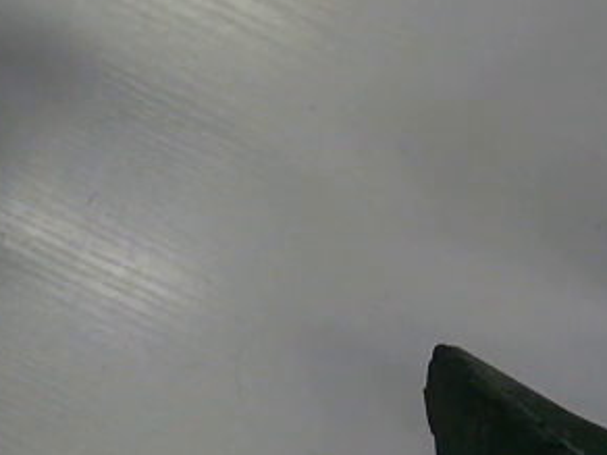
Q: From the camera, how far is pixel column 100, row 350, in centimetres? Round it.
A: Maybe 32 cm.
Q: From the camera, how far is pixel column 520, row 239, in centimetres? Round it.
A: Maybe 29 cm.
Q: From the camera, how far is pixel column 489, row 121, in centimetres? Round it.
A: Maybe 28 cm.
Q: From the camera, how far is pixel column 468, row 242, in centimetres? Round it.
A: Maybe 29 cm.
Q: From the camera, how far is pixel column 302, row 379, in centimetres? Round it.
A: Maybe 31 cm.
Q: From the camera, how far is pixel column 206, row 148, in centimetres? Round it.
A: Maybe 30 cm.
